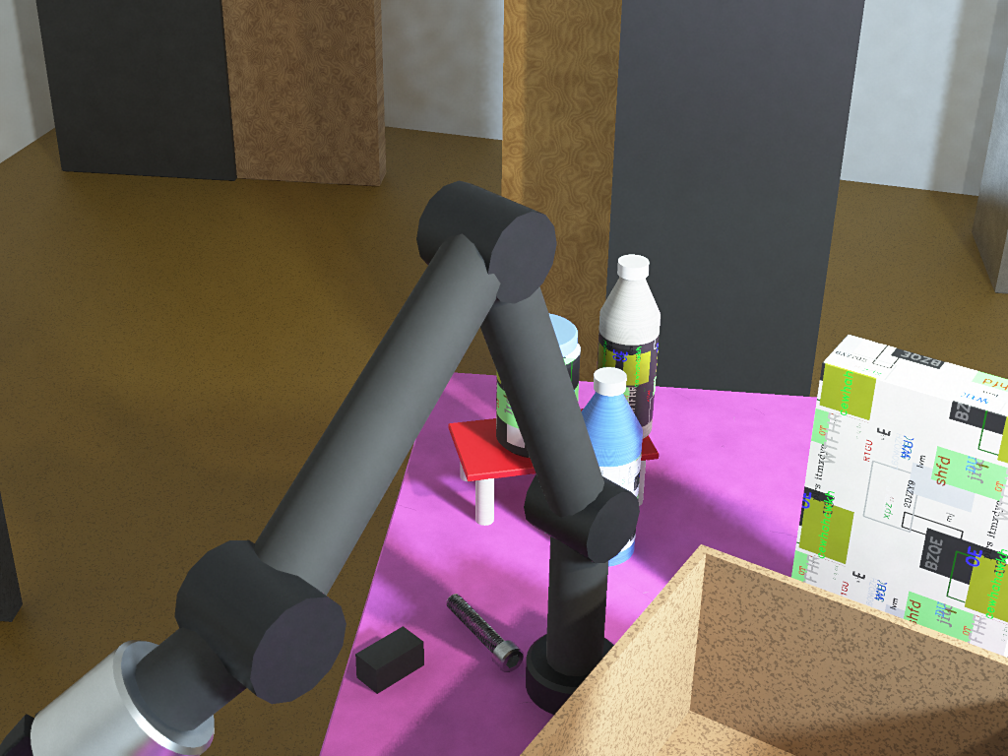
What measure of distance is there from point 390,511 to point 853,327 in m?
1.301

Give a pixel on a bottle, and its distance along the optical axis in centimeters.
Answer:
[632, 336], 142.1 centimeters

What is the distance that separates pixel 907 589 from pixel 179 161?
3.328 meters

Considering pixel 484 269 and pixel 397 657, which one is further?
pixel 397 657

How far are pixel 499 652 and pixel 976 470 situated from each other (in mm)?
433

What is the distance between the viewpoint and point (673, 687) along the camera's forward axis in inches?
46.51

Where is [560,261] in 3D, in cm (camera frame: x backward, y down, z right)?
(-263.2, -21.1, 10.2)

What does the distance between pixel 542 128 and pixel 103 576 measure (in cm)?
112.1

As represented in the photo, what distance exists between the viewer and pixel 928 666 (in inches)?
42.63

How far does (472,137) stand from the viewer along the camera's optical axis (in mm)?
4498

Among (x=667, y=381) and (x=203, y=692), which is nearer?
(x=203, y=692)

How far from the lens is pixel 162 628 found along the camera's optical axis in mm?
2509

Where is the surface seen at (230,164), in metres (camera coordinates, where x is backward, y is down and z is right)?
(-4.152, -0.607, -0.778)

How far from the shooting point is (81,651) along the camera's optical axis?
8.061ft

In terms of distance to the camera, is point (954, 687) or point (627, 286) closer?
point (954, 687)

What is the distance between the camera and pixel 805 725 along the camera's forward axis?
3.853 feet

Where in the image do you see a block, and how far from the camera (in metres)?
(390, 660), 1.252 metres

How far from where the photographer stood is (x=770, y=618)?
1146 mm

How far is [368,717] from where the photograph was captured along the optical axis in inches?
48.44
